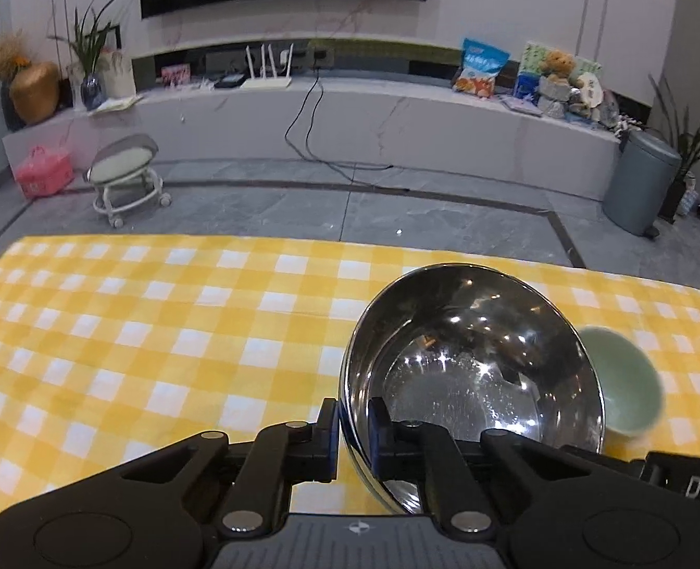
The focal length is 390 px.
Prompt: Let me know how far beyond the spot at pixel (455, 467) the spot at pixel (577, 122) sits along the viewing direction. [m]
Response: Approx. 1.22 m.

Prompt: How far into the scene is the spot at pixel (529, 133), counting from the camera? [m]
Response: Approx. 1.30 m.

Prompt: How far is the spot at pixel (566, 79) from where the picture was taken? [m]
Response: Approx. 1.25 m.

